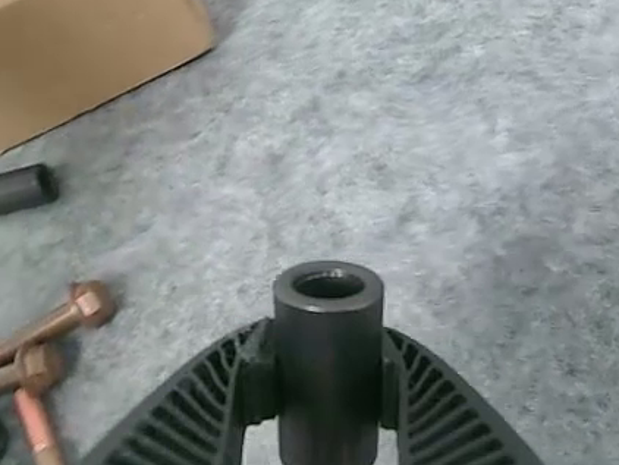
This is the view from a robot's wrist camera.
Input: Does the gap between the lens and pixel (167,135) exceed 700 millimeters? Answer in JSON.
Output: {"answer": false}
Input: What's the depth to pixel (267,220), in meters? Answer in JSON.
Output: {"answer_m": 0.274}
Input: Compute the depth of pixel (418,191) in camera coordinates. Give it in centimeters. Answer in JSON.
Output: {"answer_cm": 26.0}
